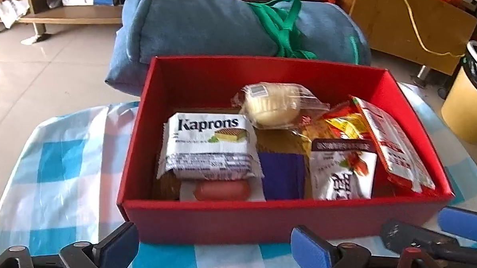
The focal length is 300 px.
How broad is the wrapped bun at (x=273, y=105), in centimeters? About 4.6 cm across.
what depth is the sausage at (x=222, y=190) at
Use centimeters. 23.8 cm.
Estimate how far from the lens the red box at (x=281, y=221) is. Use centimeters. Depth: 21.7 cm.
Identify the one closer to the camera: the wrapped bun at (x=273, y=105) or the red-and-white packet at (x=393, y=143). Going with the red-and-white packet.
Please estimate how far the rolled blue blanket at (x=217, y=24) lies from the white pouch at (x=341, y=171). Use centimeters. It's about 23.1 cm.
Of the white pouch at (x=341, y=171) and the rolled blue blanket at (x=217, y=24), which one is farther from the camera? The rolled blue blanket, I'd say.
